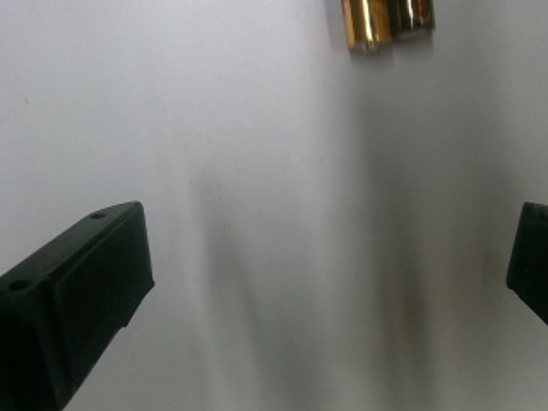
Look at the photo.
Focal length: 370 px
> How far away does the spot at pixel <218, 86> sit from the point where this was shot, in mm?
about 124 mm
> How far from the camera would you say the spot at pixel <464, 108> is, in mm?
about 126 mm
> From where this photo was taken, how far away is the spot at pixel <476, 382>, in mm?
about 142 mm
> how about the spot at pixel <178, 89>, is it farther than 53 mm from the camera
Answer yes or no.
yes
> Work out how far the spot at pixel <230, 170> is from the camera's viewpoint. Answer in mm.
about 128 mm
